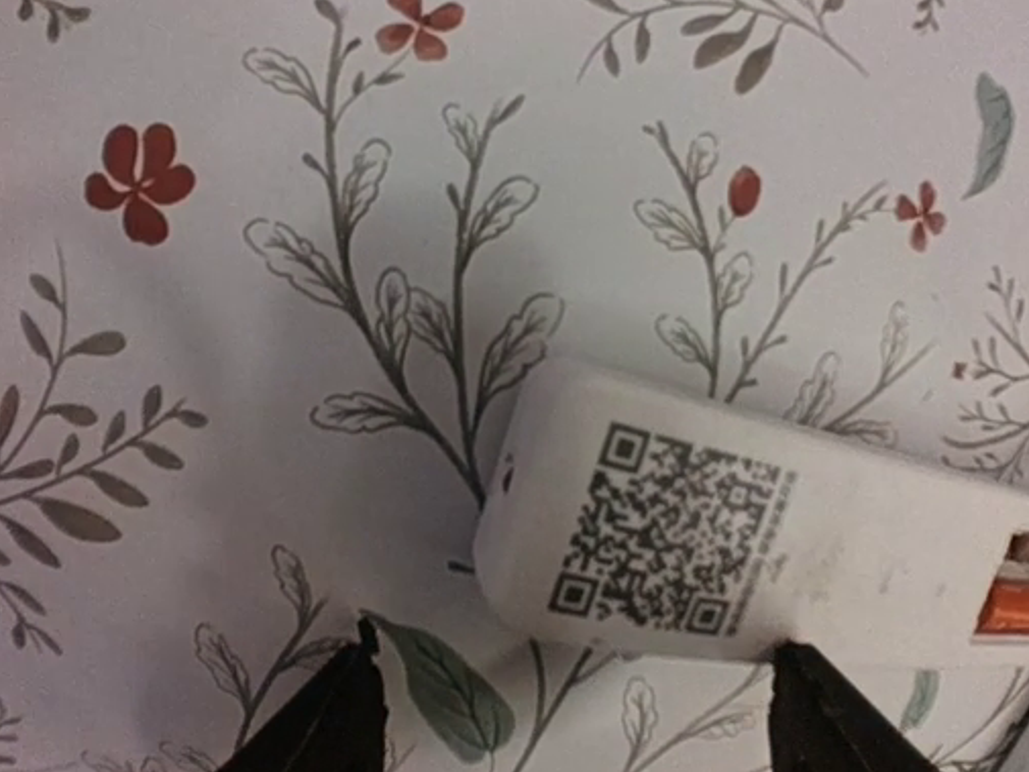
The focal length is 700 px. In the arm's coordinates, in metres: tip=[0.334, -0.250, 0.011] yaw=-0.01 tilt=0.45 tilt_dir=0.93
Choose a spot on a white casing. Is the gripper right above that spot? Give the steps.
White casing: at (877, 565)
Spot straight below the gripper: (558, 642)
Error right in the image ≈ 0.045 m
Error up in the image ≈ 0.015 m
Image right, in the arm's axes = (cos(yaw), sin(yaw)) = (cos(-0.01), sin(-0.01)) = (1.000, -0.010)
Image up, in the arm's axes = (-sin(yaw), cos(yaw)) = (0.010, 1.000)
Move = error right × image right + error up × image up = 0.045 × (1.000, -0.010) + 0.015 × (0.010, 1.000) = (0.045, 0.015) m
Target = tip + move = (0.334, -0.250) + (0.045, 0.015) = (0.379, -0.235) m
Distance to move = √(0.045² + 0.015²) = 0.047 m
Lined up (within 0.02 m)? 0.047 ≥ 0.02, so no
